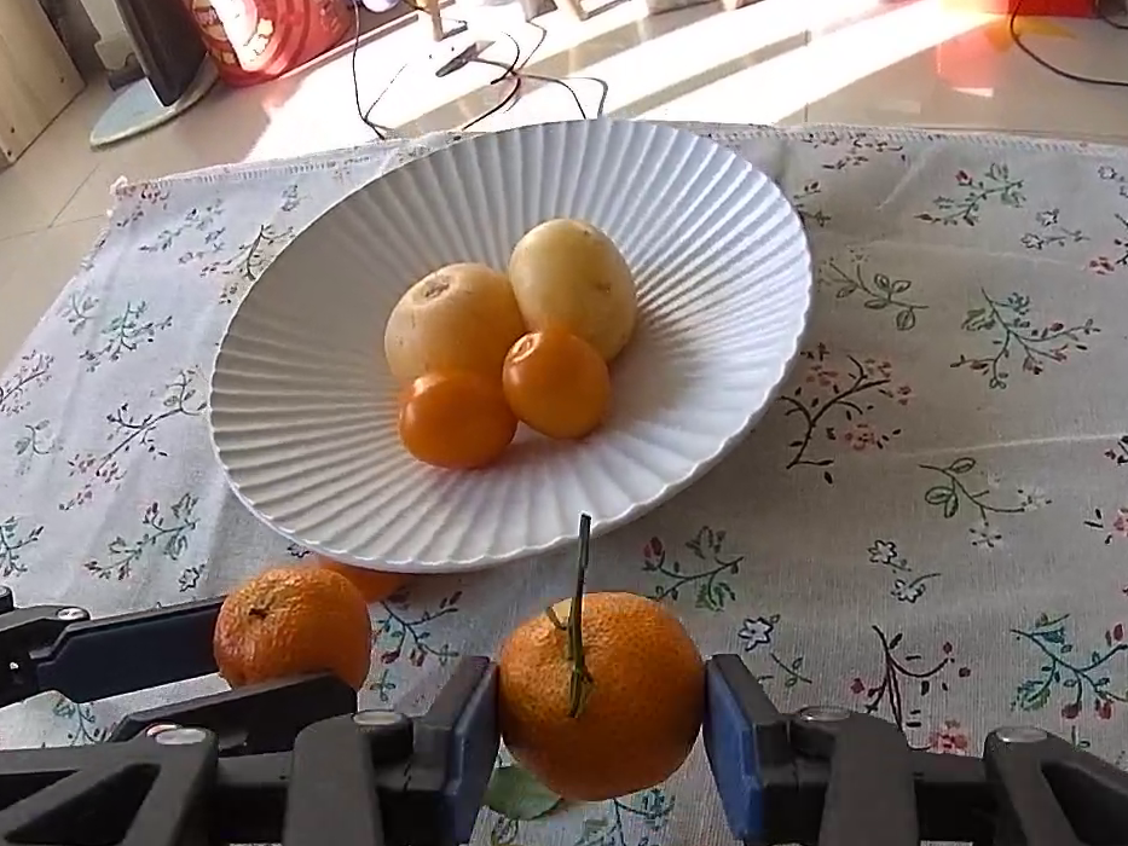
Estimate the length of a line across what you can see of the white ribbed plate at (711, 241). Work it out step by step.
Real span ≈ 20.6 cm
Edge pixels: (216, 449), (804, 236)
Span in the image = √((804 − 216)² + (449 − 236)²) = 625 px
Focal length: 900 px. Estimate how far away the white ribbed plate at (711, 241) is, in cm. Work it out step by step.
Depth = focal length × real span / span in the image = 900 × 20.6 / 625 = 29.7 cm
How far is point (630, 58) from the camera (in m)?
1.093
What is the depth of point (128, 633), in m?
0.186
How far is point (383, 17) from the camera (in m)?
1.251
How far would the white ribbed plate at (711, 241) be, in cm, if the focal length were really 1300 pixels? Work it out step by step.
Depth = focal length × real span / span in the image = 1300 × 20.6 / 625 = 42.8 cm
